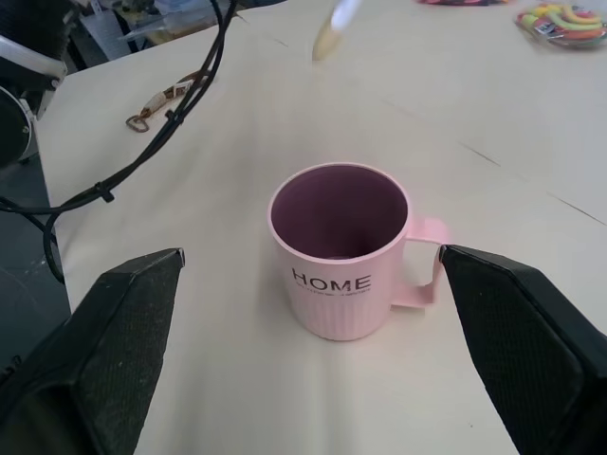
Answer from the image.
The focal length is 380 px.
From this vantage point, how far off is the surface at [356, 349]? approx. 25.2 cm
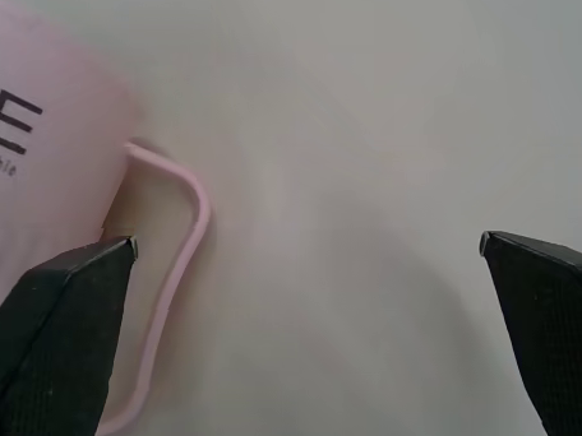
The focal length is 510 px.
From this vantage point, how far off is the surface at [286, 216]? approx. 15.5 cm
